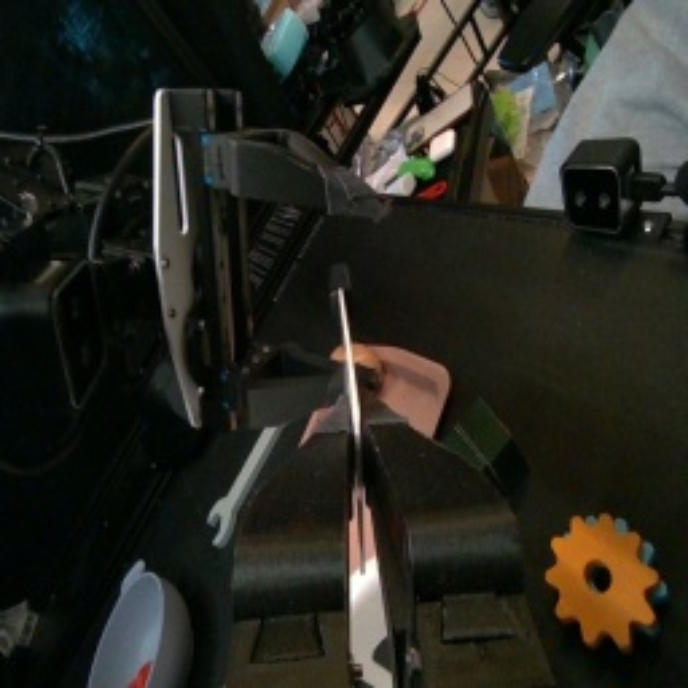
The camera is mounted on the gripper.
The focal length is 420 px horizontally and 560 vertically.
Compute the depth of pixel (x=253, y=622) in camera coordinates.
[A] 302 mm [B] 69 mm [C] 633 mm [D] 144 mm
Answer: [B]
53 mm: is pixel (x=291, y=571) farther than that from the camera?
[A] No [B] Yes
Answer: [B]
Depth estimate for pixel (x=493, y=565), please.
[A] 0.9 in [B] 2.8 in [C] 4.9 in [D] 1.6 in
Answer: [B]
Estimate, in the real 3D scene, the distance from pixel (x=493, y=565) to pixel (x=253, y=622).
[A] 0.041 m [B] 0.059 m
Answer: [A]
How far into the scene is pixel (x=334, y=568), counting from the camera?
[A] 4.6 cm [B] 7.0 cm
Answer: [B]
